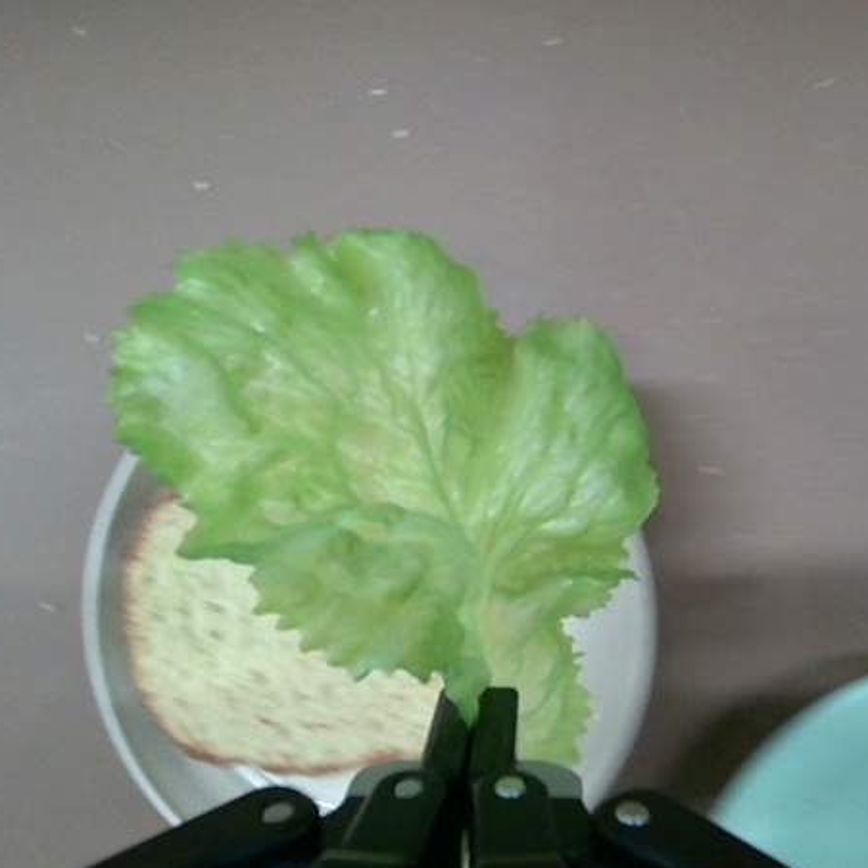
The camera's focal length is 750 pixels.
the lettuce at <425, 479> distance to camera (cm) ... 14
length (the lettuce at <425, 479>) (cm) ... 11
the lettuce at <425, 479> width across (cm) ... 7
